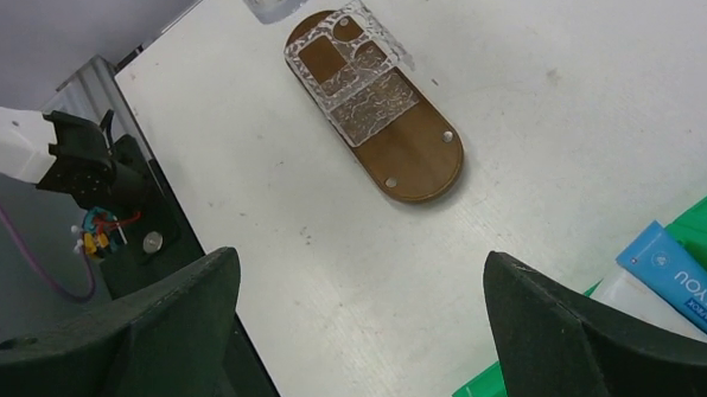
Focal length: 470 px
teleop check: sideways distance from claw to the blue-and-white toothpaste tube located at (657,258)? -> About 23.2 centimeters to the right.
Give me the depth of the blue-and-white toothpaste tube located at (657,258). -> About 36.7 centimeters.
